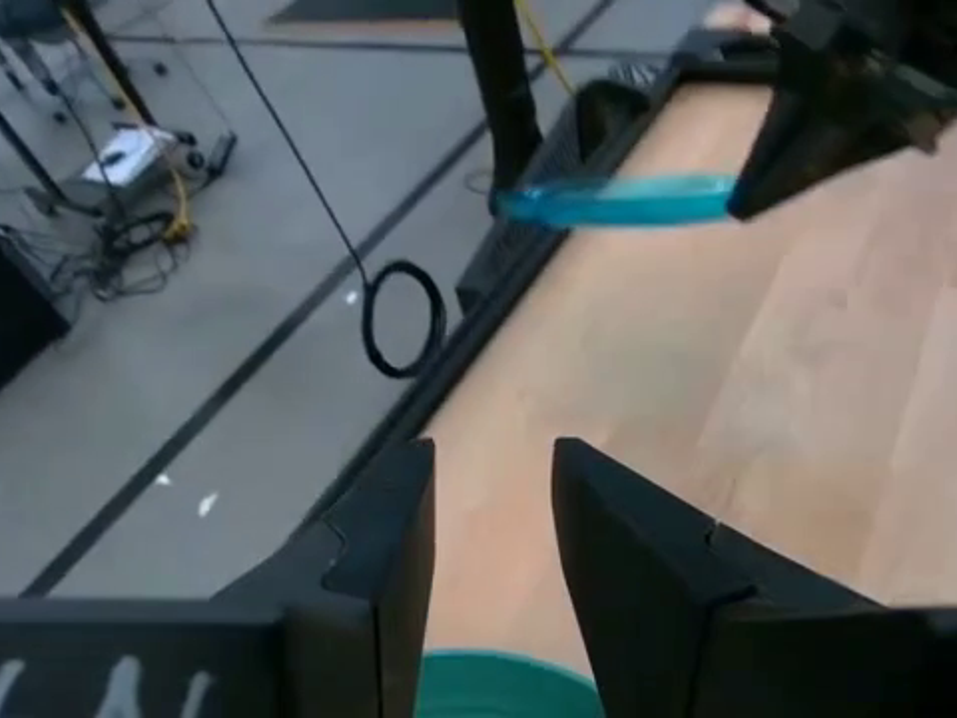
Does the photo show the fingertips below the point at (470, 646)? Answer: No.
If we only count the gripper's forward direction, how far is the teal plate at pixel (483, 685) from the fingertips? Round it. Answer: I'd say 5 inches.
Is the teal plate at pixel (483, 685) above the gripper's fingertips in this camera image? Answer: No.
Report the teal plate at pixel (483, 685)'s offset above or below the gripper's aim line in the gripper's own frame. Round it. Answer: The gripper should go 7 inches down.
